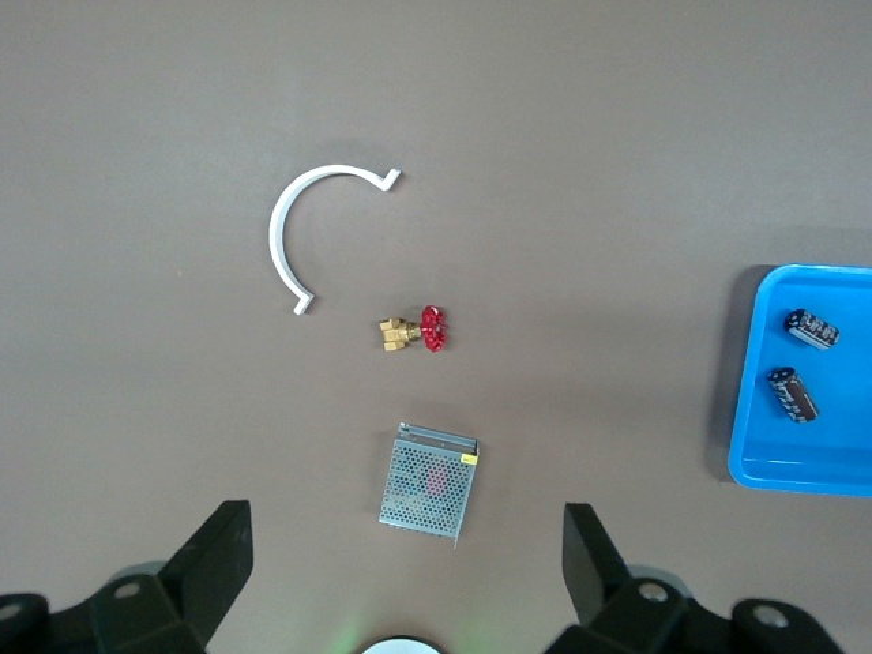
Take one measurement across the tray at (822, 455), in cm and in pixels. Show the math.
Physical size: about 26.5 cm
Opposite edges: (800, 265), (800, 491)
Apparent size = 491 - 265 = 226 px
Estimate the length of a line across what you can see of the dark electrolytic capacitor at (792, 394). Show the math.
Physical size: about 6.9 cm
Opposite edges: (777, 368), (807, 421)
Apparent size = sqrt((807 - 777)^2 + (421 - 368)^2) = 61 px
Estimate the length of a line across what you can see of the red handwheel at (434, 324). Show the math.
Physical size: about 5.0 cm
Opposite edges: (434, 305), (434, 350)
Apparent size = 350 - 305 = 45 px
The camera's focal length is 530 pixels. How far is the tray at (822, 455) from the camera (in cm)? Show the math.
Depth = focal length * physical size / apparent size = 530 * 26.5 / 226 = 62.1 cm
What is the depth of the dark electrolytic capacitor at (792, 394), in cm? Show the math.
Depth = focal length * physical size / apparent size = 530 * 6.9 / 61 = 60.0 cm
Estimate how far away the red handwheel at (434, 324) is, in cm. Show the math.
Depth = focal length * physical size / apparent size = 530 * 5.0 / 45 = 58.9 cm
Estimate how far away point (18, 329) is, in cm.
64.6
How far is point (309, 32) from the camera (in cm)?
57.0
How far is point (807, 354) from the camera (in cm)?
60.8
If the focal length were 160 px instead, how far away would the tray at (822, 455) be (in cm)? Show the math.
Depth = focal length * physical size / apparent size = 160 * 26.5 / 226 = 18.8 cm
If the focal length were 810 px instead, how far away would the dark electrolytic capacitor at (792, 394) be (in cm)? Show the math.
Depth = focal length * physical size / apparent size = 810 * 6.9 / 61 = 91.6 cm
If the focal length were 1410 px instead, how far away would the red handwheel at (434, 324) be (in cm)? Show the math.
Depth = focal length * physical size / apparent size = 1410 * 5.0 / 45 = 156.7 cm
